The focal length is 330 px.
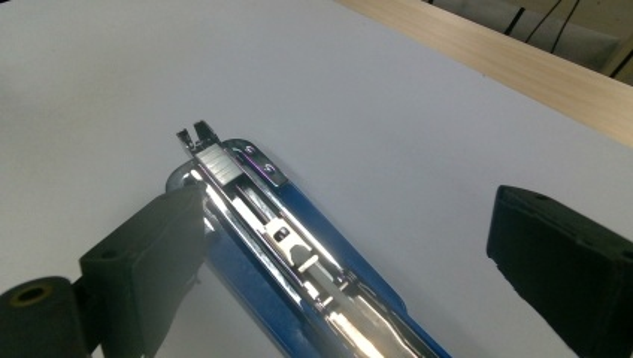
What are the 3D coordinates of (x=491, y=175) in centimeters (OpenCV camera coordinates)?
(10.0, -0.2, 18.3)

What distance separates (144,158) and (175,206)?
137mm

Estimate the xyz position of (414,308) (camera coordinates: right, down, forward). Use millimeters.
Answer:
(44, 57, 142)

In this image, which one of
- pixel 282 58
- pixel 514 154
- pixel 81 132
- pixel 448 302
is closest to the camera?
pixel 448 302

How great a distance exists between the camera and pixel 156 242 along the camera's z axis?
2.62 inches

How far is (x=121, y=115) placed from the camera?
0.722 feet

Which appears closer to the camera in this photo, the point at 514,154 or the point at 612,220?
the point at 612,220

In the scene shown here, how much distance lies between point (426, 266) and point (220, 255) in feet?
0.316

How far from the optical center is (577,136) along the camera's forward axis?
199mm

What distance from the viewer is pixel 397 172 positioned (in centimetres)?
18.6

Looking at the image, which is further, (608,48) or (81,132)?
(608,48)

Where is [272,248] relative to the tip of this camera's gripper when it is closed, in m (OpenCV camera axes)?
(-0.026, 0.019, 0.017)

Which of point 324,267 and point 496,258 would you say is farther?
point 324,267

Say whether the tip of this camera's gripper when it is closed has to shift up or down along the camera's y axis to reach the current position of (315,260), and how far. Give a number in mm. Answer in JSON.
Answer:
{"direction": "down", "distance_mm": 23}

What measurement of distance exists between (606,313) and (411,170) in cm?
12.9

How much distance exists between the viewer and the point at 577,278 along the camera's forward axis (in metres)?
0.067

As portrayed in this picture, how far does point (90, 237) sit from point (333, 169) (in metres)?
0.134

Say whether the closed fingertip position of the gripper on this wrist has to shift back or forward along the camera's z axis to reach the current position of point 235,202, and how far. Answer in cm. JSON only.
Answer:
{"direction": "forward", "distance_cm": 3.0}

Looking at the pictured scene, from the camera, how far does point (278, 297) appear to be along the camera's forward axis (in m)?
0.135

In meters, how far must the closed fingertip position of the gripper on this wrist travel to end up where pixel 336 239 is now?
0.044

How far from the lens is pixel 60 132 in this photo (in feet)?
0.697

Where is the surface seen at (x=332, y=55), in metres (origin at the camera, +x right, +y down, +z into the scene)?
(0.013, -0.097, 0.254)

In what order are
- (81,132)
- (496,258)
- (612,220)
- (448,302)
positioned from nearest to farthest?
(496,258) < (448,302) < (612,220) < (81,132)

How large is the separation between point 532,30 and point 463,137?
1226mm

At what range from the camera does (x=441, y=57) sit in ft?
0.819

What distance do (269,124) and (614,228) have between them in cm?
19.7

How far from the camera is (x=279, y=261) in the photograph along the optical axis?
0.415 ft
